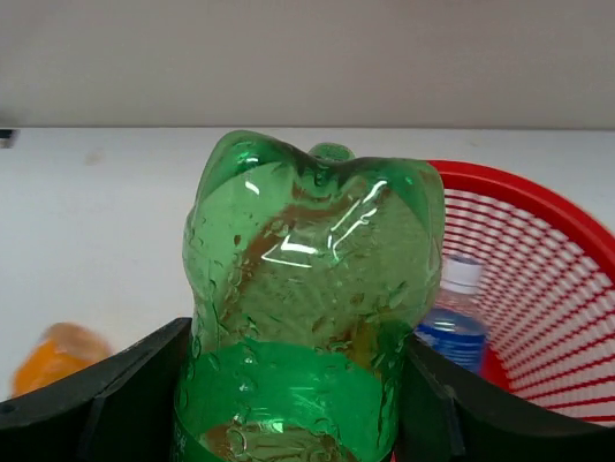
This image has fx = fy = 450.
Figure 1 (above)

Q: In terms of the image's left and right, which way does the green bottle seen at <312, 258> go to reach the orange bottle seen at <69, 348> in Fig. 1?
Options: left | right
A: left
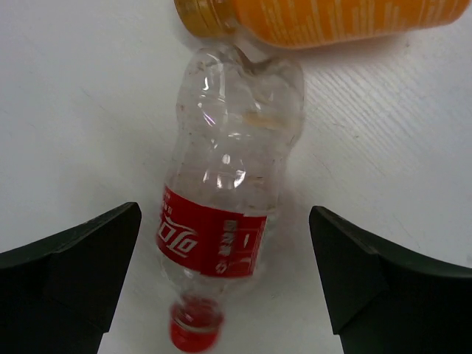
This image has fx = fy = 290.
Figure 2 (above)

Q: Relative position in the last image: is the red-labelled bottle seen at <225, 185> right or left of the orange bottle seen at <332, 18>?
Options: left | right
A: left
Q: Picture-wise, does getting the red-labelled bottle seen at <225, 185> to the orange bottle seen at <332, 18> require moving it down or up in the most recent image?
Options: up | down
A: up
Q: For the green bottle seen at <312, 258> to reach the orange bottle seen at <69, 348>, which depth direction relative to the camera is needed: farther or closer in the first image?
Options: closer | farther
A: farther
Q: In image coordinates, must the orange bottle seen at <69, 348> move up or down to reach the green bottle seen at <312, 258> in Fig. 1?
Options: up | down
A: up
